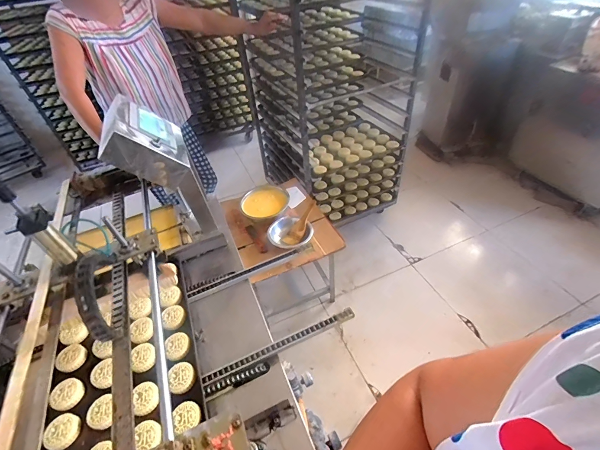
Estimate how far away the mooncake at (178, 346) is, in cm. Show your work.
Edge pixels: (177, 332), (177, 360)
Real size across the line of sight ≈ 7.9 cm
Size in the image = 360 − 332 = 28 px
Focal length ≈ 310 px
Distance = focal length × real size ÷ size in the image = 310 × 7.9 ÷ 28 = 87.5 cm
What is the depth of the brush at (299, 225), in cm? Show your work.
Edge pixels: (315, 200), (285, 243)
Real size across the line of sight ≈ 22.3 cm
Size in the image = √((315 − 285)² + (243 − 200)²) = 52 px
Distance = focal length × real size ÷ size in the image = 310 × 22.3 ÷ 52 = 132.9 cm
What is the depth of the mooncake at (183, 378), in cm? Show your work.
Edge pixels: (181, 361), (181, 394)
Real size across the line of sight ≈ 8.3 cm
Size in the image = 394 − 361 = 33 px
Distance = focal length × real size ÷ size in the image = 310 × 8.3 ÷ 33 = 78.0 cm
